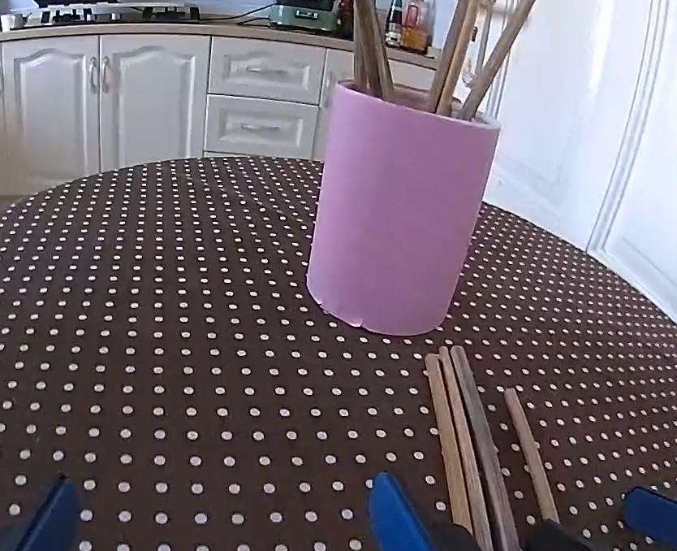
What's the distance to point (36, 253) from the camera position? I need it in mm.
245 millimeters

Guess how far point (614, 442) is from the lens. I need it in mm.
209 millimeters

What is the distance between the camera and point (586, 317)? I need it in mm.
314 millimeters

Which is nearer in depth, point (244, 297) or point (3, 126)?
point (244, 297)

